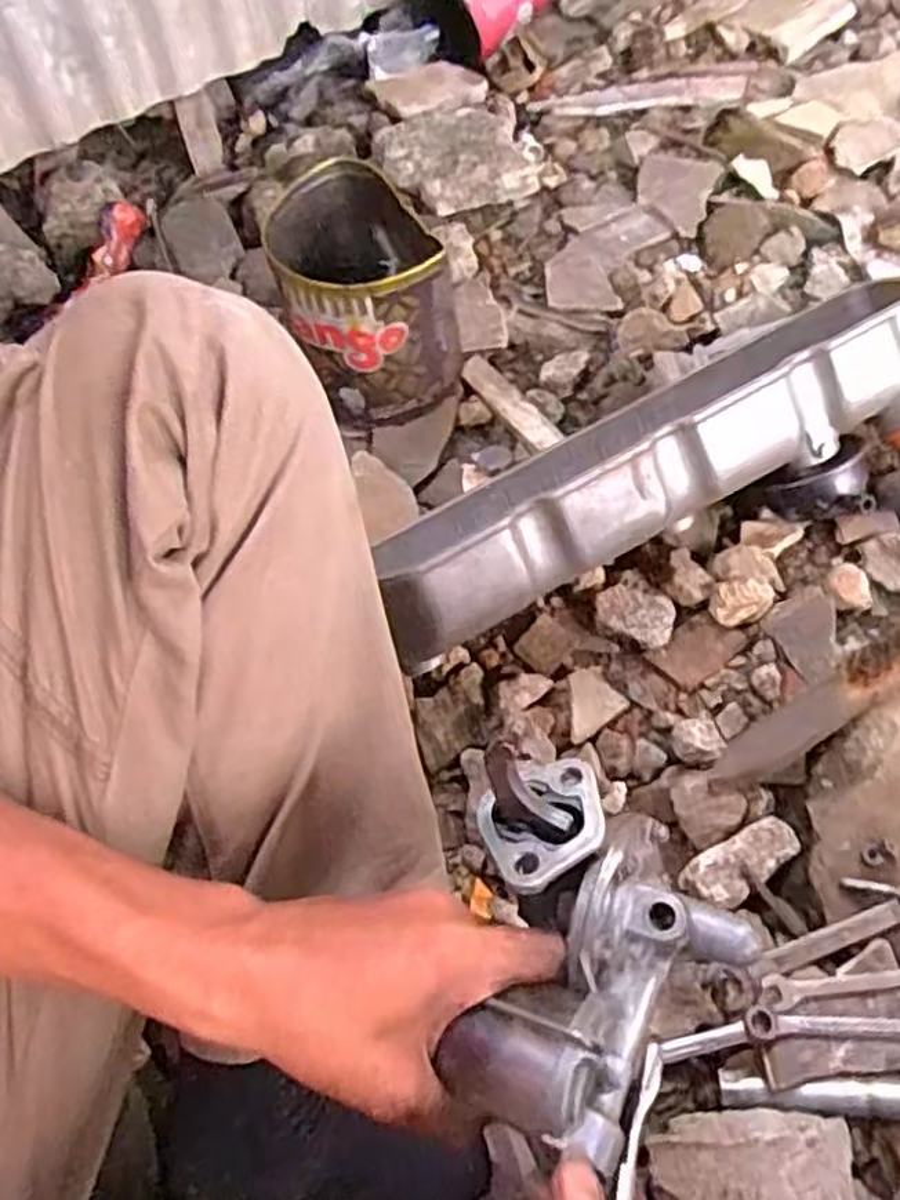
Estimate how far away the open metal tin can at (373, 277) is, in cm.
77.2
